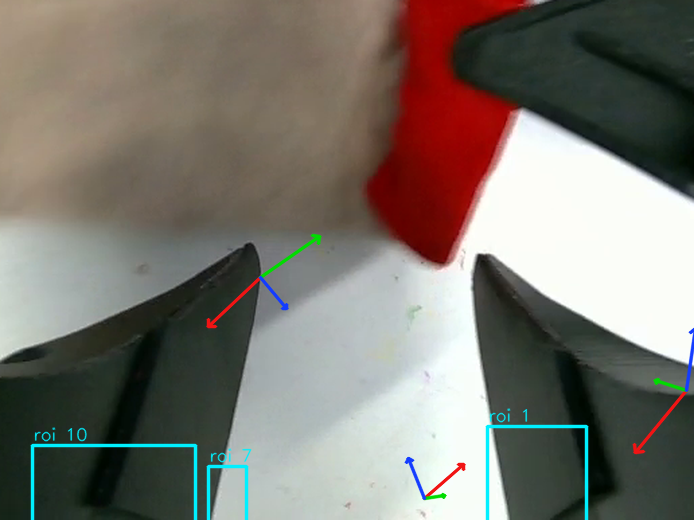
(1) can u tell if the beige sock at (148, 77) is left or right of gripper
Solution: left
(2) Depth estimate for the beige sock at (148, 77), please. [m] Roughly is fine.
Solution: about 0.14 m
